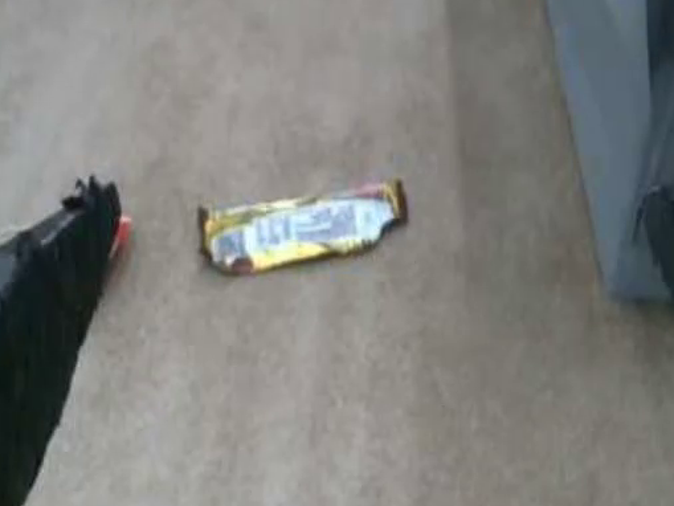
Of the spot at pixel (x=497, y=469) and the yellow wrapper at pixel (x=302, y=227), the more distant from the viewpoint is the yellow wrapper at pixel (x=302, y=227).
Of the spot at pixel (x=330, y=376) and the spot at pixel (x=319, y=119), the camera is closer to the spot at pixel (x=330, y=376).
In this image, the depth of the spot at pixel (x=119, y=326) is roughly fifty-nine centimetres.
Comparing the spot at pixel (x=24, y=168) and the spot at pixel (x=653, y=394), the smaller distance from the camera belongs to the spot at pixel (x=653, y=394).
